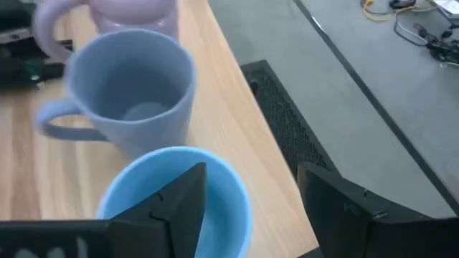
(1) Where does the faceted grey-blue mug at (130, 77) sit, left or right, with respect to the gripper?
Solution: It's left for the faceted grey-blue mug at (130, 77).
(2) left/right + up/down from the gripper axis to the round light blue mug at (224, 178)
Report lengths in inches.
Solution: You'd move 0.6 inches left and 1.1 inches down.
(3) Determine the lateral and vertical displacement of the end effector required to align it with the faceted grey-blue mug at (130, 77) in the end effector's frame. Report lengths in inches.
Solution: Move 4.0 inches left and 1.0 inches up.
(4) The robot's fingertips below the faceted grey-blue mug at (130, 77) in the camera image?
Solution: Yes.
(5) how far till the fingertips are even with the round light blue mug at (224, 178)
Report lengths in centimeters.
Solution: 3.5 centimeters.
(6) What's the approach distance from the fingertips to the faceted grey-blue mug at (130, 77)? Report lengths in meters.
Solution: 0.119 meters or so.
